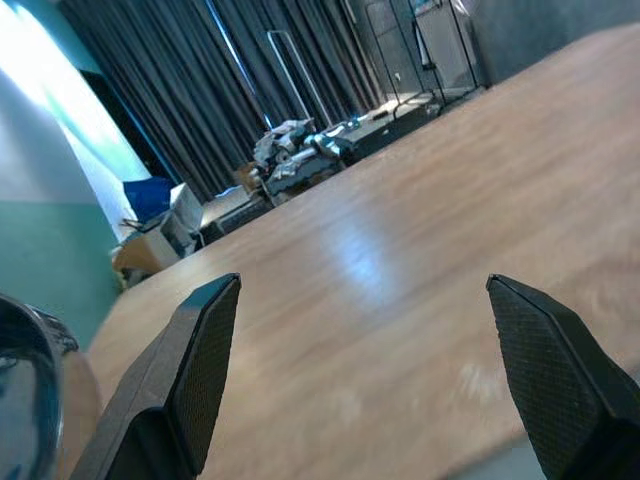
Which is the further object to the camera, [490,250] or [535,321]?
[490,250]

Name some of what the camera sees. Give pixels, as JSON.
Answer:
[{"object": "bare tabletop", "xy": [400, 260]}]

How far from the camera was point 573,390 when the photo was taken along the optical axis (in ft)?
0.23

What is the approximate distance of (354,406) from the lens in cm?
25.5

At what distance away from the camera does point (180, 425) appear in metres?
0.07

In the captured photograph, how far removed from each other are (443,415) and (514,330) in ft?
0.49

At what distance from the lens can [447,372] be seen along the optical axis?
244 millimetres

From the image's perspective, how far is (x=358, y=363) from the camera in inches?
11.30

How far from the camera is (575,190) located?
351 mm

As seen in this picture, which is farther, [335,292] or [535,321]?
[335,292]

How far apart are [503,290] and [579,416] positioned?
36mm

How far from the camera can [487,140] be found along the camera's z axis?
552 mm

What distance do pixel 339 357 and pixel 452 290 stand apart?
0.327 ft

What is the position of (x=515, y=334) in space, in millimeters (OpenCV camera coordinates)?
(46, 23, 94)

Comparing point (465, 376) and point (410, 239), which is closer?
point (465, 376)

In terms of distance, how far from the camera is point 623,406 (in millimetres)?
64

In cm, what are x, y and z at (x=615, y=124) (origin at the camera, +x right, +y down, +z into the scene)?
(30.9, -11.4, 42.1)

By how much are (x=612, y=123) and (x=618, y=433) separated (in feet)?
1.55
